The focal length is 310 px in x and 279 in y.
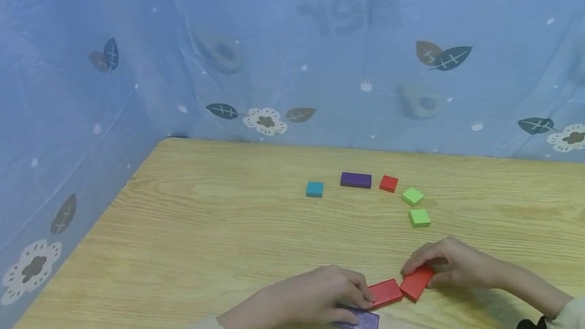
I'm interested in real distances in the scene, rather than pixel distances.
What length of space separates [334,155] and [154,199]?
0.37 m

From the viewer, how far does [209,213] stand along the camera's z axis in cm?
60.0

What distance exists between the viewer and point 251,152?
0.72 meters

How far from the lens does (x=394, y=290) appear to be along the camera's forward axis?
1.522ft

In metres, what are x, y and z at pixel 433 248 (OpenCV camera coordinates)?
(0.200, 0.132, 0.442)

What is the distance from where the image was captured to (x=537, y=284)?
0.36 meters

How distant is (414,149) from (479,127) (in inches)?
5.57

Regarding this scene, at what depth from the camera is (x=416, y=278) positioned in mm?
471

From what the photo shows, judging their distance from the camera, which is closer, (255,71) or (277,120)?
(255,71)

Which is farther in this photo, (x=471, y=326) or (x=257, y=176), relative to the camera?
(x=257, y=176)

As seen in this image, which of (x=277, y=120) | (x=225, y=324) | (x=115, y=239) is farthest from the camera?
(x=277, y=120)

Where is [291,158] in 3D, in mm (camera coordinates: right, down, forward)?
(-1, -14, 689)

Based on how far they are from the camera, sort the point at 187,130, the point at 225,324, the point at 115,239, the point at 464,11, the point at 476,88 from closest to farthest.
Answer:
the point at 225,324
the point at 464,11
the point at 476,88
the point at 115,239
the point at 187,130

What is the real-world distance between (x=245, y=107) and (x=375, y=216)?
34.9cm

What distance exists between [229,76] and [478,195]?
1.757 ft

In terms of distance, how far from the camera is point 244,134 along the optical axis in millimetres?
717

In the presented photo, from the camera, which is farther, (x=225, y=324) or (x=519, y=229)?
(x=519, y=229)

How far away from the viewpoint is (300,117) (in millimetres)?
644

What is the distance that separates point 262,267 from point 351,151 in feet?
1.06

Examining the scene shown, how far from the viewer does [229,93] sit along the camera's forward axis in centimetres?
62.4

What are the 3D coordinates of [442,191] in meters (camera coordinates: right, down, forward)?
(0.291, 0.058, 0.590)

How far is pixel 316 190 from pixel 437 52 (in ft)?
1.14

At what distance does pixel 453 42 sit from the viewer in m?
0.45
